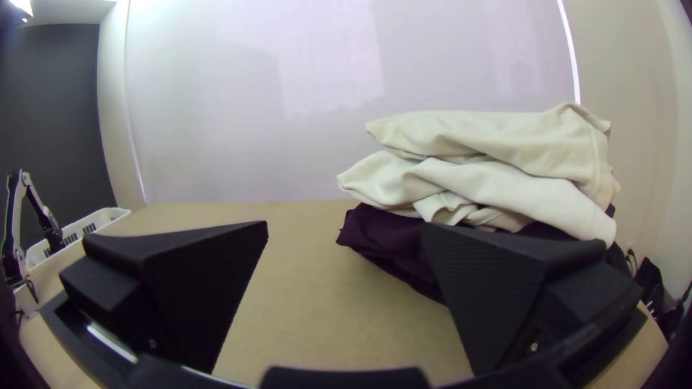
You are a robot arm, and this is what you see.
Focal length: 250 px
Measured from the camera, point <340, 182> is 32 cm away.
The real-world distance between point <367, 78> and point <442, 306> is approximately 56 cm.
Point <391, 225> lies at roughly 24 cm from the camera.
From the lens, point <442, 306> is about 21 cm away.
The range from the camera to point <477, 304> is 6 cm.
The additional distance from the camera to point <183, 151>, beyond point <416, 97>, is 21 cm.
